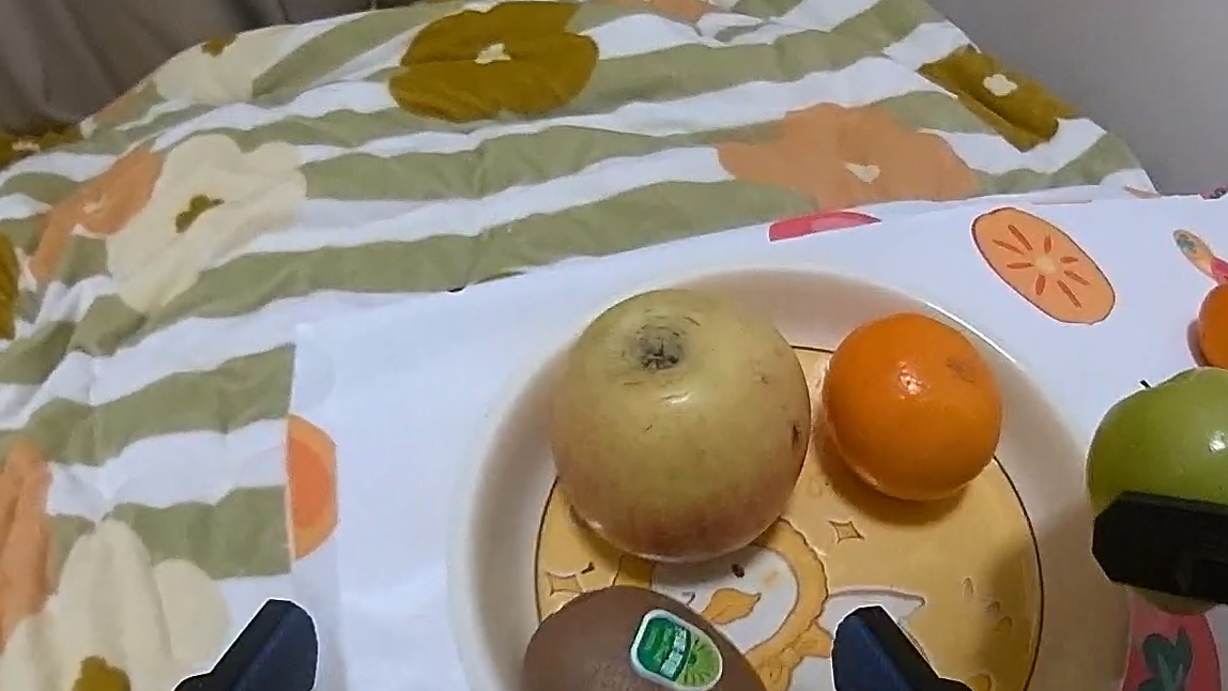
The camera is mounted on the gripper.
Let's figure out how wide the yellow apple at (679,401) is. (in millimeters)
64 millimeters
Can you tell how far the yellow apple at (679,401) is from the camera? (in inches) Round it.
6 inches
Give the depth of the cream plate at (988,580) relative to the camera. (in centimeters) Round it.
17 centimeters
